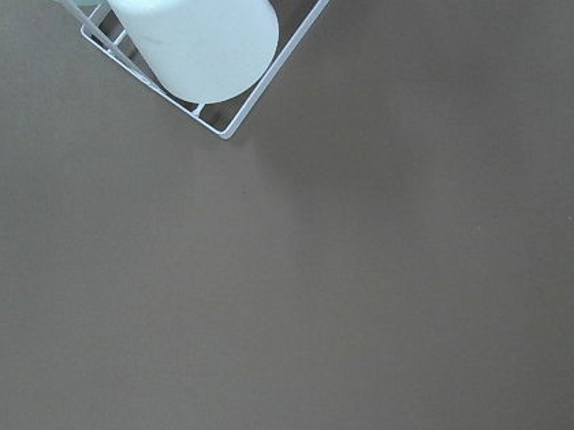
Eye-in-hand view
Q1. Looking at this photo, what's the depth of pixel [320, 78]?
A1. 43.4 centimetres

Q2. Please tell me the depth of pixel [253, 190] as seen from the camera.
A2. 43.1 centimetres

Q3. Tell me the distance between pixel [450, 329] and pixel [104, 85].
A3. 29.1 centimetres

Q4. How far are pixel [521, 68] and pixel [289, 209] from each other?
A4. 17.6 centimetres

